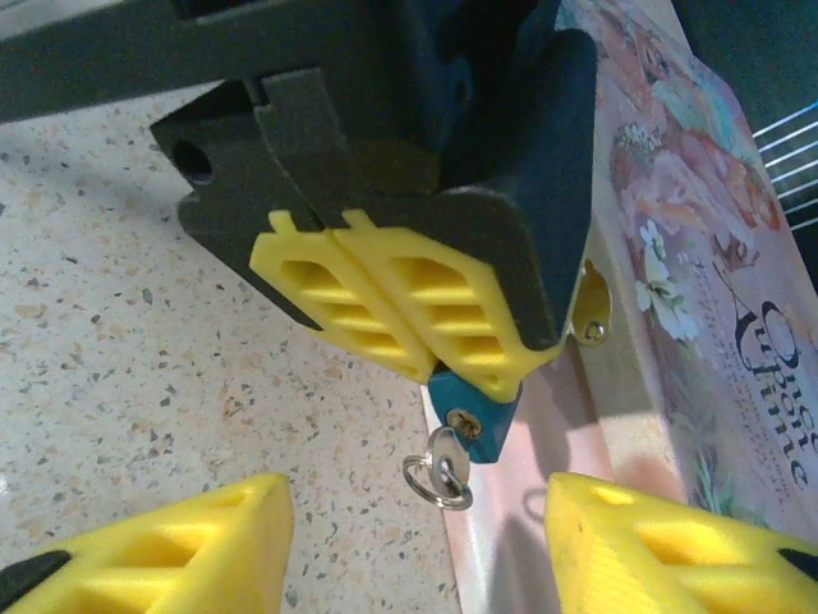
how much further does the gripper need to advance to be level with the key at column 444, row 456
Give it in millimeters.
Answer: 15 millimeters ahead.
